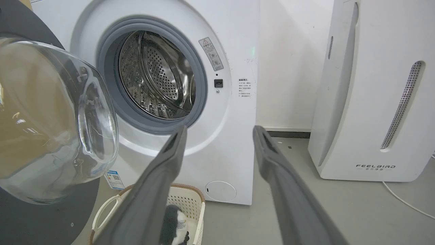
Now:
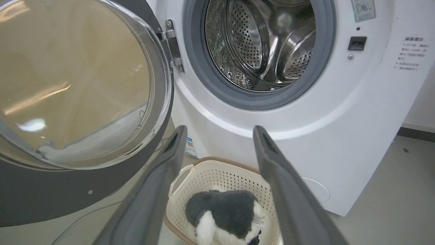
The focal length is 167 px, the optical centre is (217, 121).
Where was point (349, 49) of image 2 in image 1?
[215, 86]
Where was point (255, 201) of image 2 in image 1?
[179, 211]
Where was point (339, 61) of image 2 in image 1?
[212, 94]
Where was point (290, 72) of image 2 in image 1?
hidden
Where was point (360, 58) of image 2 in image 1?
[222, 92]
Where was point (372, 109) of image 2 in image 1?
[237, 122]
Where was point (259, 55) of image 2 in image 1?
[175, 89]
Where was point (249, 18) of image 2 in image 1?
[162, 60]
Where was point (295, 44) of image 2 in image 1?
hidden
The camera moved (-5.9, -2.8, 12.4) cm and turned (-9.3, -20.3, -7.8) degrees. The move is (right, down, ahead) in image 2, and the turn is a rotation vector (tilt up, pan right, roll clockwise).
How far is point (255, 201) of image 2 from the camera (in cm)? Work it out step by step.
In image 1: (179, 211)
Lens distortion: small
With the camera's turn undone = (179, 211) rotated by (9.3, 20.3, 7.8) degrees = (230, 175)
Disparity in y = 175 - 201 = -26 px
Pixels from centre = 175 - 121 = 54 px
Depth = (focal length · move down - pixels from centre · move ahead) / disparity = (167 · (-2.8) - 54 · 12.4) / (-26) = (-467.6 - 669.6) / (-26) = -1137.2 / (-26) = 43.7 cm
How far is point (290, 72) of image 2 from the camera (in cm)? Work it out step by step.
In image 1: hidden, so can't triangulate
Estimated depth ≈ 68.8 cm
